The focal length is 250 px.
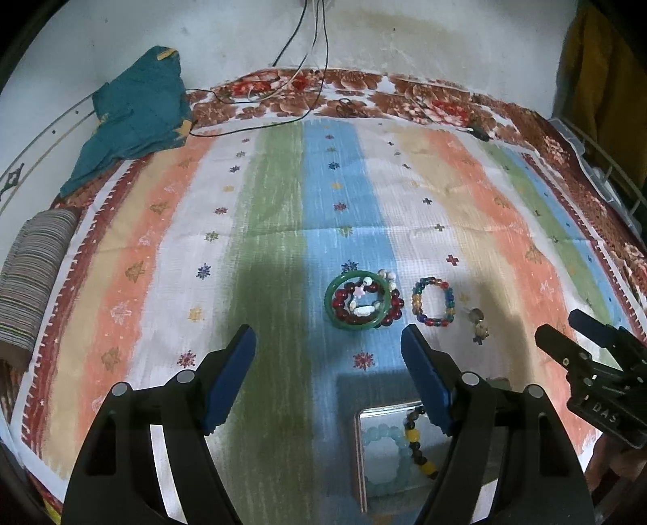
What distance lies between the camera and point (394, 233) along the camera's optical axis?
34.4cm

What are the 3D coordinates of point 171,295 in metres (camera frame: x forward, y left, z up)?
(0.272, 0.201, -0.037)

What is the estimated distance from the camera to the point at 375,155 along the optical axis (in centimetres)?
47.2

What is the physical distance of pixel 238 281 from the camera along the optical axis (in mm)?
291

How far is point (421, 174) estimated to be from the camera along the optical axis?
441mm

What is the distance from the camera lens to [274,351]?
24.3 cm

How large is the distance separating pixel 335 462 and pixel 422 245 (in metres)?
0.289

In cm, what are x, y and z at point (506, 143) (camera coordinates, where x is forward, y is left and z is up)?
(62.1, -62.0, 42.9)

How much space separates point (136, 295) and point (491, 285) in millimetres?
496

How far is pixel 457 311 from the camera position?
10.79 inches

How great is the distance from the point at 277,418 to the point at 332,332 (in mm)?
109

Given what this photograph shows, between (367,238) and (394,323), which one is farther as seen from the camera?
(367,238)

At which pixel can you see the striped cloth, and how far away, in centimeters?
[275,210], 36.7 centimeters

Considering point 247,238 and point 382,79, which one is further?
point 382,79

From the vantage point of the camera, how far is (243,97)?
2.127ft

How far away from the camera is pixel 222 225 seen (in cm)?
34.4

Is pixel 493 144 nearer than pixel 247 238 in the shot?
No

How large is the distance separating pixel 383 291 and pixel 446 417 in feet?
0.757
